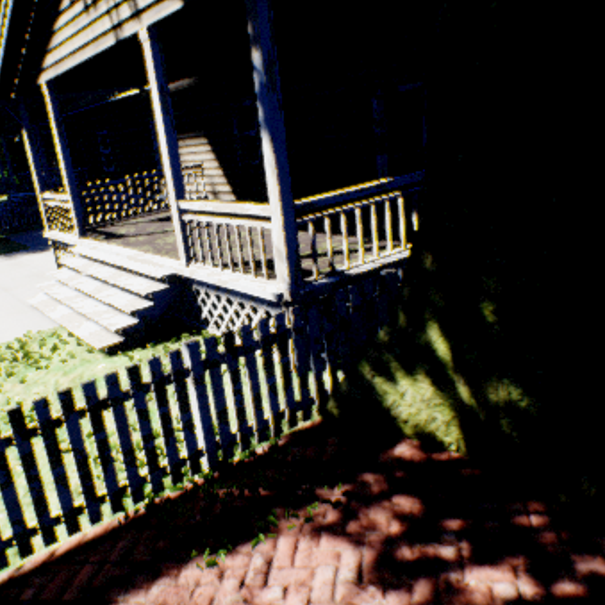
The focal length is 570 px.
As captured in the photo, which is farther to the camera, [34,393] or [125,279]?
[125,279]

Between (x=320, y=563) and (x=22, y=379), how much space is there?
5.53 metres

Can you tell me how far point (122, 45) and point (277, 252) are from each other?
4677mm

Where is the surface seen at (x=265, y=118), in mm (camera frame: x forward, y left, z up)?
(6236, 440, 2006)

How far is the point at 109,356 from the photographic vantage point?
8293 mm

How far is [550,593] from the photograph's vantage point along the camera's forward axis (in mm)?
3861

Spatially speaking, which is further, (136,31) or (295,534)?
(136,31)

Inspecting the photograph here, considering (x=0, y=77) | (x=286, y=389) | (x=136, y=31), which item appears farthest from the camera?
(x=0, y=77)

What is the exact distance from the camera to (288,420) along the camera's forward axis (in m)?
5.75

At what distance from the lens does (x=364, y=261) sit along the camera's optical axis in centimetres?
761

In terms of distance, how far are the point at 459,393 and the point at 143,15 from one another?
6.33m

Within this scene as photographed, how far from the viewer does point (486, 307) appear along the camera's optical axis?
4.64m

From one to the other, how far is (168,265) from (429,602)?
639cm

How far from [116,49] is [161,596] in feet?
26.8

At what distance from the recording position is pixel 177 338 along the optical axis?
8724 millimetres

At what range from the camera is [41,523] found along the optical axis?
4.23 metres

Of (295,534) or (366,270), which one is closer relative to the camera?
(295,534)

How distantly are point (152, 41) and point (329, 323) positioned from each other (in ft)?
15.8

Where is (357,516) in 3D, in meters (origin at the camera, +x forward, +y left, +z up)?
(4.60, -0.40, -1.67)

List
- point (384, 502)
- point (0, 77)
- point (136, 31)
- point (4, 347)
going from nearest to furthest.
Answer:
point (384, 502) < point (136, 31) < point (4, 347) < point (0, 77)

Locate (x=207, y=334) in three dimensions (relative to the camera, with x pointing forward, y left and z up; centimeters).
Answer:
(864, 149, -49)

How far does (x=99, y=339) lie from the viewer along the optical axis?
8.50 meters

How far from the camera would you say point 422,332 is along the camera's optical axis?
5.21m
